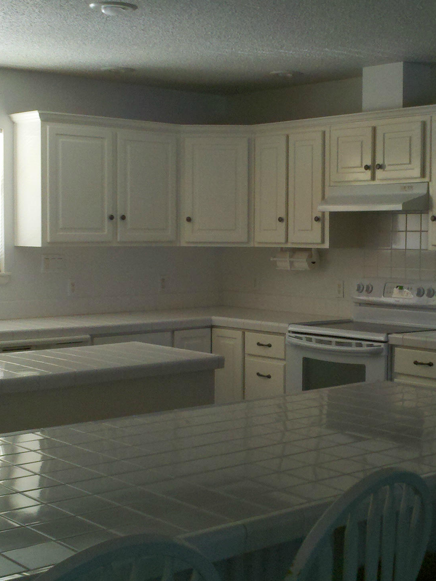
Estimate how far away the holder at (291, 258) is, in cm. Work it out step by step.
Edge pixels: (270, 259), (318, 259)
Physical size ≈ 32.6 cm
Size in the image = 318 - 270 = 48 px
Focal length ≈ 820 px
Depth = focal length × physical size / size in the image = 820 × 32.6 / 48 = 556.9 cm
